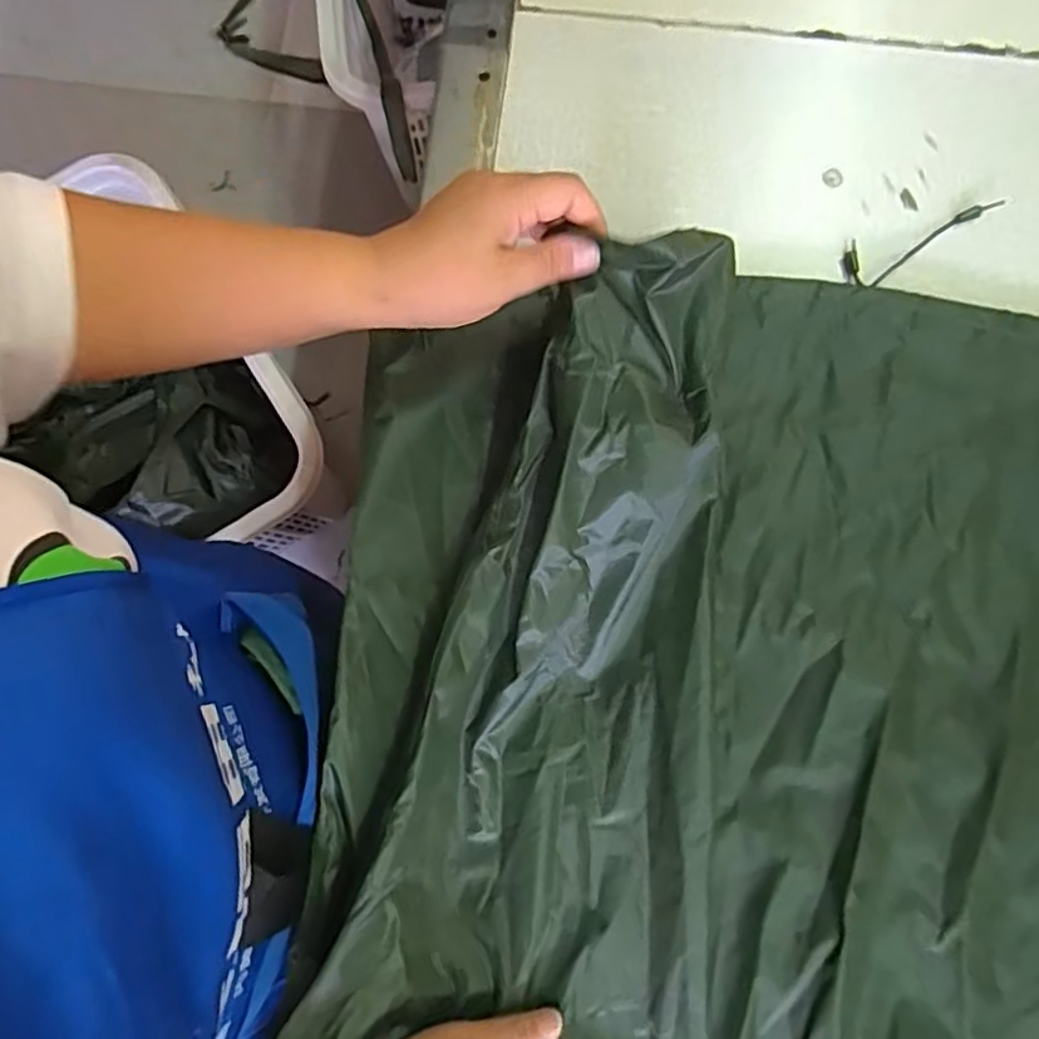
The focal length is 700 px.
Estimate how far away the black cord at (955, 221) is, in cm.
48.6
